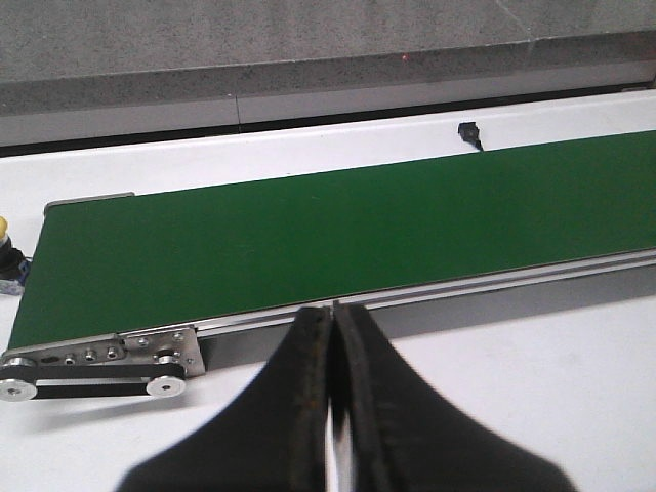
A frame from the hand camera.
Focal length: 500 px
the surface at (199, 338) camera distance (mm):
380
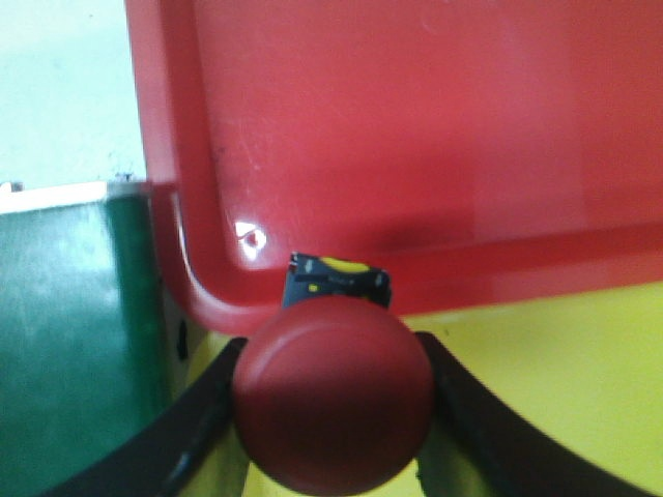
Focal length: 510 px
the surface at (268, 81) camera distance (mm):
240
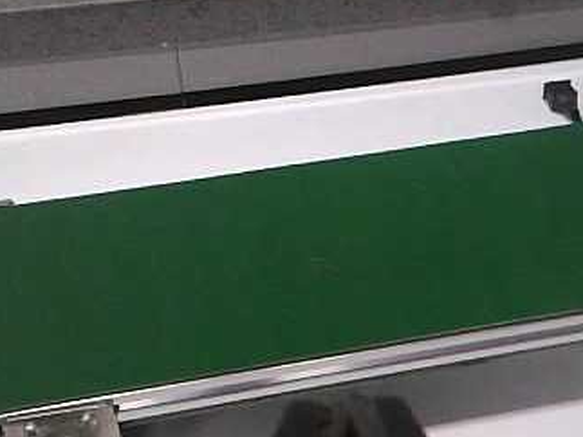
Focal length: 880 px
the surface at (293, 264) camera distance (mm):
463
